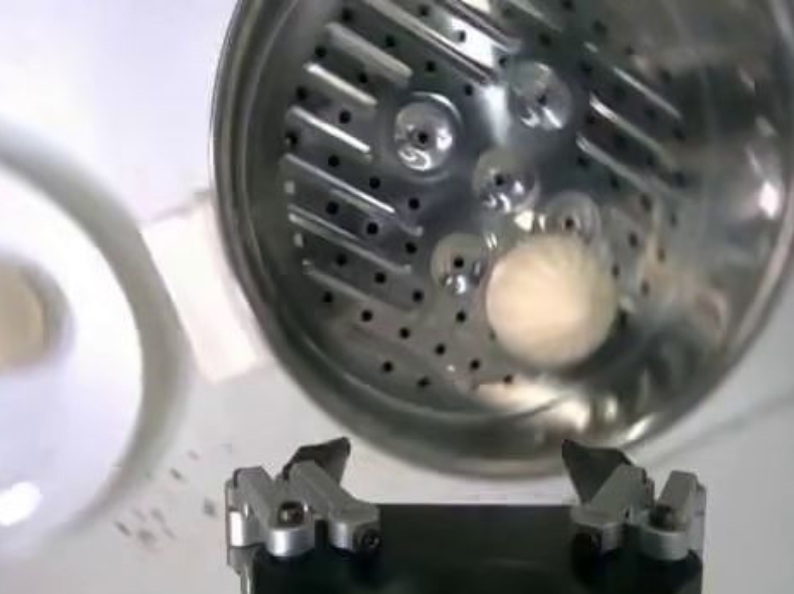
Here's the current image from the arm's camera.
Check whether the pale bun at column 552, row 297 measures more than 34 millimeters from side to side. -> Yes
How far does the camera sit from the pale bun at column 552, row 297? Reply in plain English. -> Close to 305 millimeters.
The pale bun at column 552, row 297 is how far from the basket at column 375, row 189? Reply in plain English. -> Around 114 millimeters, point to point.
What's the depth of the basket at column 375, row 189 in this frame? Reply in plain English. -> 312 millimeters from the camera.
